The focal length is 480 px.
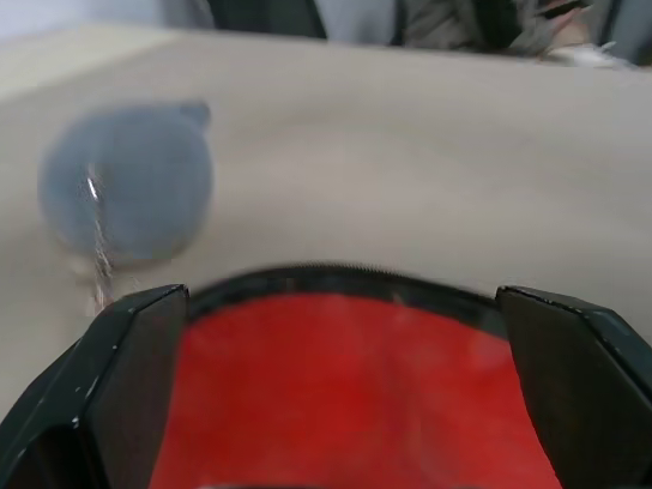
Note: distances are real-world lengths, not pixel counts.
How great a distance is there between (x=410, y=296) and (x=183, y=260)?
10.7cm

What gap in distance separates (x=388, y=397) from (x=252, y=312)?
0.07 metres

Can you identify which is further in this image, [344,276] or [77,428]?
[344,276]

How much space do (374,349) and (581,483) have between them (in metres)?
0.11

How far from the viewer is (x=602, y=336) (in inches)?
2.85

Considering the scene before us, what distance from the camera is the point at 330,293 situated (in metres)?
0.20

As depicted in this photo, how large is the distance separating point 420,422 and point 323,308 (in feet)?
0.21

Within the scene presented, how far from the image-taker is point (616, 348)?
7.0 cm

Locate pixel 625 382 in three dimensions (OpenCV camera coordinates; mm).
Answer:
(41, 19, 66)

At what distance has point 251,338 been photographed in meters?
0.18

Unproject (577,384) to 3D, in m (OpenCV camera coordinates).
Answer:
(0.040, 0.022, 0.076)

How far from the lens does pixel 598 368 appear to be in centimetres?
7.1

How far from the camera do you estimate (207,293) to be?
0.20 m

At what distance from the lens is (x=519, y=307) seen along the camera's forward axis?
97 millimetres

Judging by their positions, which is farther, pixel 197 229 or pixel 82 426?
pixel 197 229

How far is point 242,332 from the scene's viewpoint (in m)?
0.18

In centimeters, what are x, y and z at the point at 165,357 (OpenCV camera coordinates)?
(-2.9, 2.1, 8.5)

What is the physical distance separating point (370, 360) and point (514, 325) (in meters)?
0.08

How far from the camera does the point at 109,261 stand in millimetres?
226

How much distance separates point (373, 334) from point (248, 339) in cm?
4.8

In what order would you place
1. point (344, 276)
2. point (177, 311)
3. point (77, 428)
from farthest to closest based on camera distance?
point (344, 276)
point (177, 311)
point (77, 428)

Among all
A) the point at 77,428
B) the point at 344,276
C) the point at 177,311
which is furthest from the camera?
the point at 344,276
